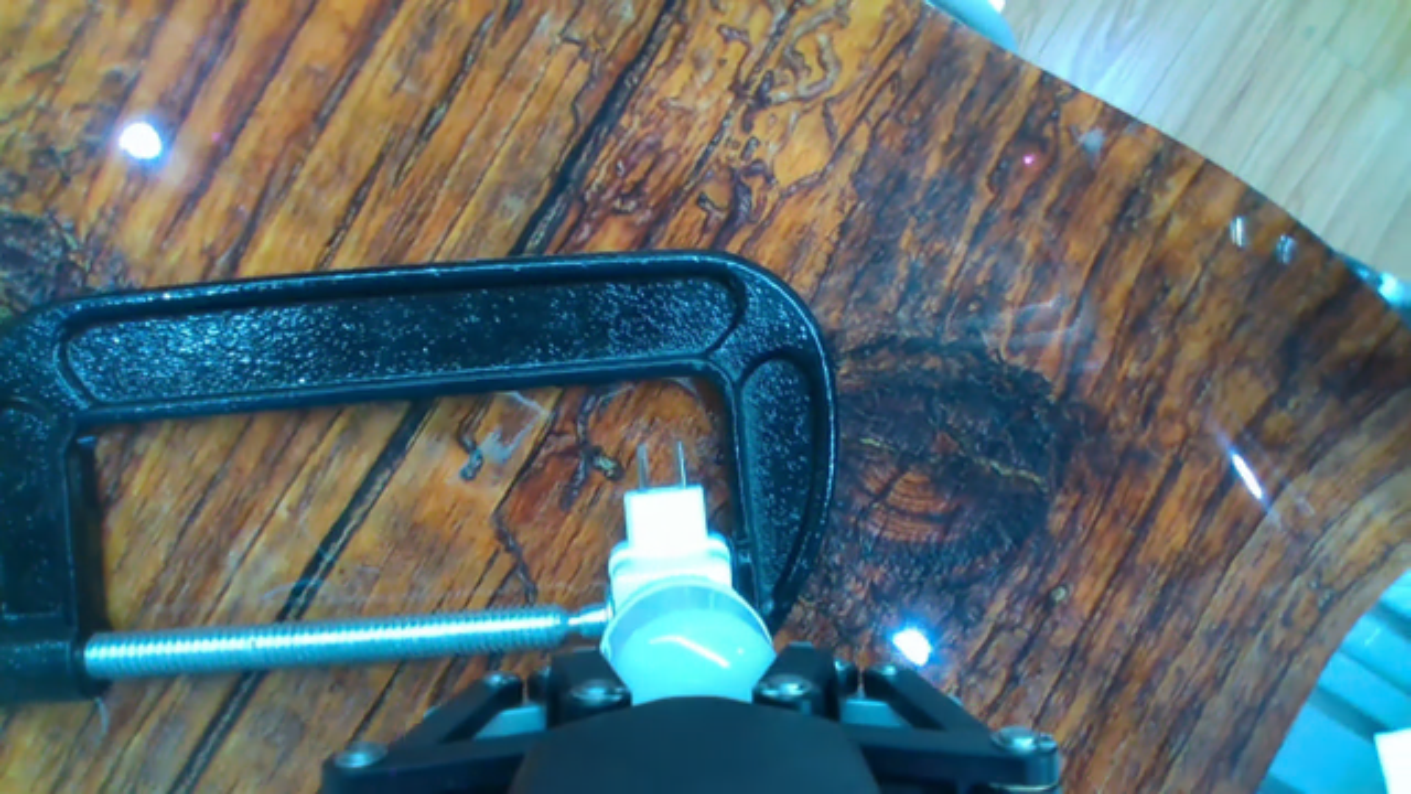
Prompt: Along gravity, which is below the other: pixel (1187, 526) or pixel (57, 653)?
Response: pixel (1187, 526)

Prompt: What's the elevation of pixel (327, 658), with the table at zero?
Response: 0.6 inches

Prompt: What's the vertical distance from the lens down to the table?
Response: 14.2 inches

